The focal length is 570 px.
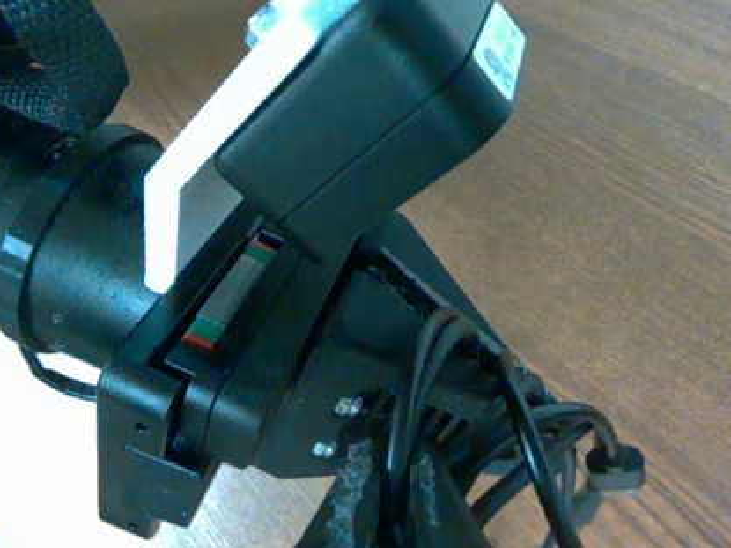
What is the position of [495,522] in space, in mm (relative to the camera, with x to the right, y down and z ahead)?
(72, 135, 311)

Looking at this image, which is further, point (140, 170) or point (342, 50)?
point (140, 170)

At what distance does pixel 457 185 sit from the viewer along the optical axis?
0.417 m

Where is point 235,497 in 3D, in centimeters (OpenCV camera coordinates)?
(-8.0, 13.8, 36.1)

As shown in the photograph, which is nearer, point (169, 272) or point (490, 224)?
point (169, 272)

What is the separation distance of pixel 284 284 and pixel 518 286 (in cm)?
27.3

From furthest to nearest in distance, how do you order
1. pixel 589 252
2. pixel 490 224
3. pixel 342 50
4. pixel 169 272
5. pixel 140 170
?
pixel 490 224 > pixel 589 252 > pixel 140 170 > pixel 169 272 > pixel 342 50

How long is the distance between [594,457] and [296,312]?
3.60 inches

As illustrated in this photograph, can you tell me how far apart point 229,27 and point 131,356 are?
0.555 m

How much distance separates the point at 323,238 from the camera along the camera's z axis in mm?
96

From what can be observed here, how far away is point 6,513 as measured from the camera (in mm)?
405

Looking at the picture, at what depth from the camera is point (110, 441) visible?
10.8 cm

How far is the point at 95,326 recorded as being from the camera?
12.8 cm

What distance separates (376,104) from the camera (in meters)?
0.079

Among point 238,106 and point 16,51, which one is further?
point 16,51

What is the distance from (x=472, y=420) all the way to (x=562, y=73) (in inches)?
14.93

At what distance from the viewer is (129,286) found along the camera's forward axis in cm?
12.6

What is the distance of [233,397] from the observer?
0.336 ft

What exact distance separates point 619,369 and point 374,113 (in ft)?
0.976

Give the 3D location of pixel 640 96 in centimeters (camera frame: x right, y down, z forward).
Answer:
(20.3, -13.2, 40.5)

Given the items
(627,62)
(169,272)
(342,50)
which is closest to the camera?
(342,50)

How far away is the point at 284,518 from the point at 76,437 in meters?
0.171

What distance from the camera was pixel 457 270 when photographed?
0.386 meters
